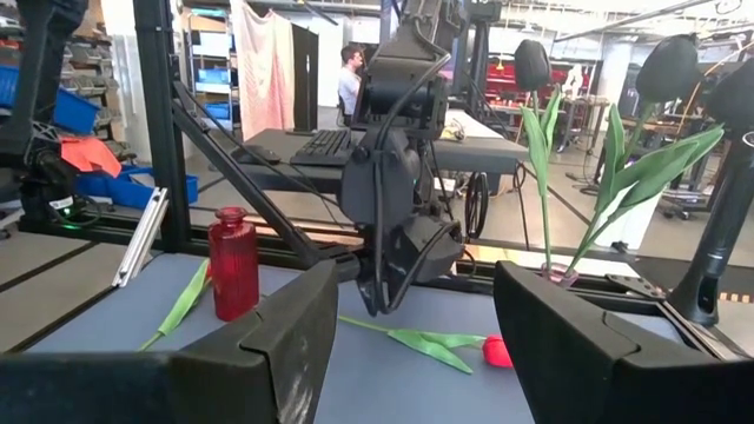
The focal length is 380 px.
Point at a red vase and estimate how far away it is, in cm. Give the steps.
Location: (233, 264)
Edge pixels: (209, 265), (256, 263)
Span in pixels = sqrt((256 - 209)**2 + (265 - 263)**2) = 47 px
Actual span ~ 5.2 cm
Depth = focal length * actual span / span in pixels = 380 * 5.2 / 47 = 42.0 cm
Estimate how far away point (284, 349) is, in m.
0.064
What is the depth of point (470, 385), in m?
0.391
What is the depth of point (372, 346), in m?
0.437
